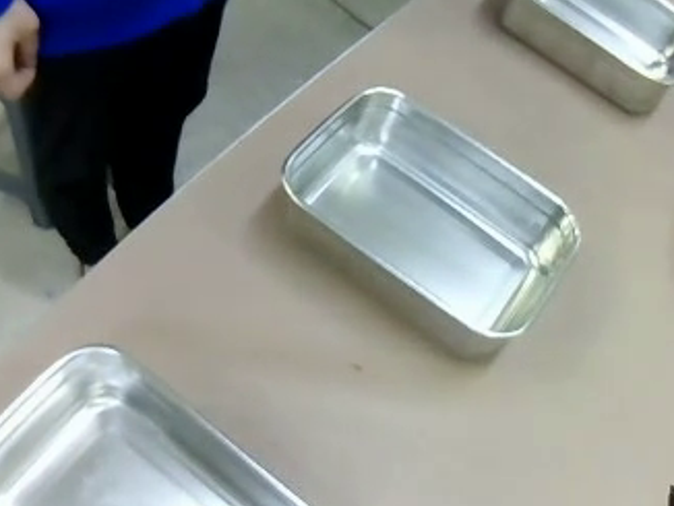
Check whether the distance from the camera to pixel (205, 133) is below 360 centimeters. yes
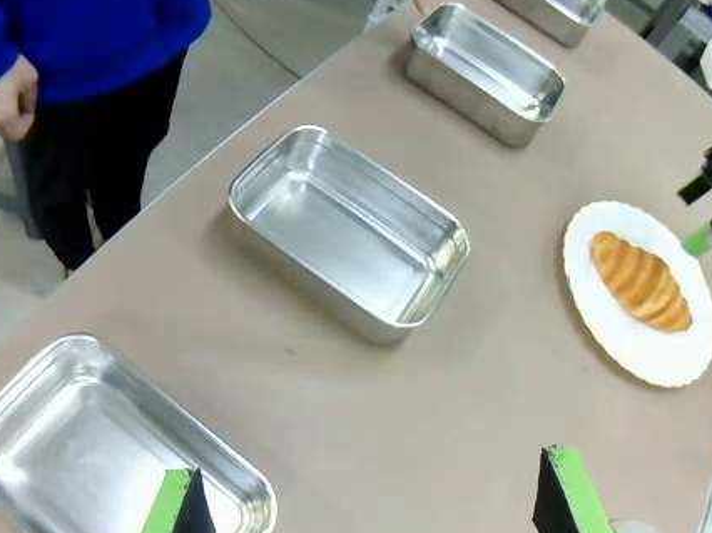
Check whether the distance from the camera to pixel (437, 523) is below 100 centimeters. yes
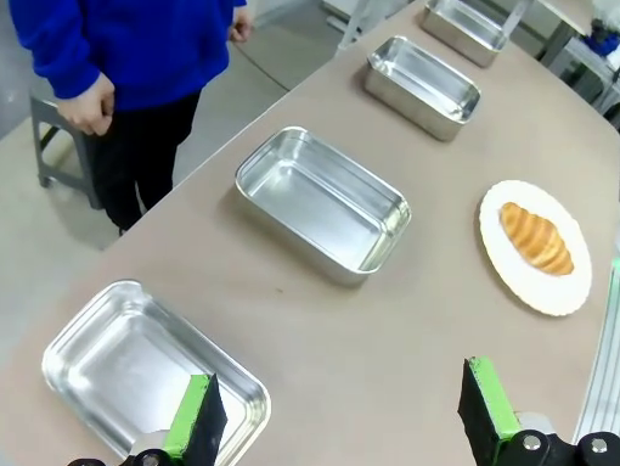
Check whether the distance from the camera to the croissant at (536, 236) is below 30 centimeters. no
